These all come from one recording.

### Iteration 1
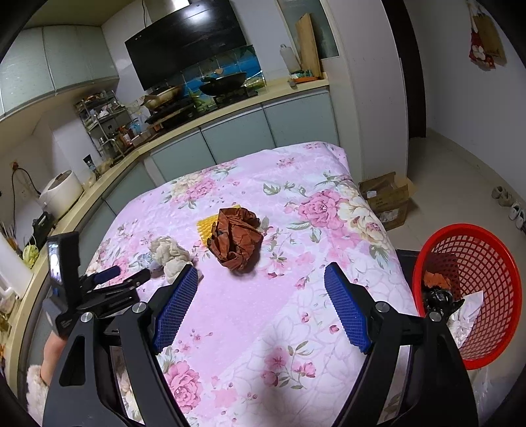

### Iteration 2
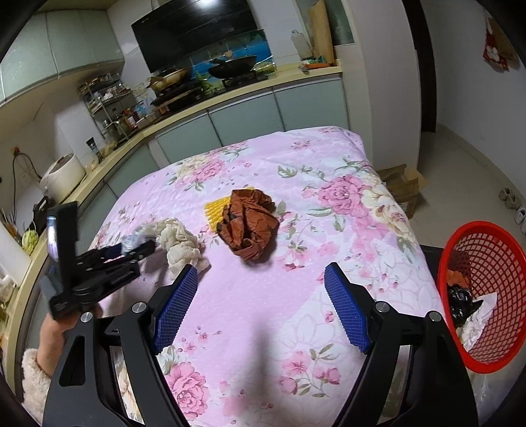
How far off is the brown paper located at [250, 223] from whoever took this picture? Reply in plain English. I'd say 21.9 cm.
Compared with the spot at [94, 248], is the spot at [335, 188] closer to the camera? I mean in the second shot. yep
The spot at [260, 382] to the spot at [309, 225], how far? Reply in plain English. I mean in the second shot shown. Close to 17.7 cm.
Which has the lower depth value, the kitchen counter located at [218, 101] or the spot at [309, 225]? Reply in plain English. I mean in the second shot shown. The spot at [309, 225] is closest.
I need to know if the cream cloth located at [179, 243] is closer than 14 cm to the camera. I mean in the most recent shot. nope
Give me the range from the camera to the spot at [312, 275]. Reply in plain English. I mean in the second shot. The spot at [312, 275] sits about 19.1 cm away.
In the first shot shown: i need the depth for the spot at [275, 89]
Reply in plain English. The camera is 101.4 cm from the spot at [275, 89].
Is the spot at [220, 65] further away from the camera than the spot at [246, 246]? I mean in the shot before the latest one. yep
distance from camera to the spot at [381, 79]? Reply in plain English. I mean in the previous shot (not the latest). 62.4 cm, roughly.
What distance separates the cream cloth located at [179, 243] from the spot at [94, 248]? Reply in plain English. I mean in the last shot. It comes to 34.4 cm.
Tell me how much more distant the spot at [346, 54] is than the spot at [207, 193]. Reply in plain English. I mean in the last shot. About 28.7 cm further away.
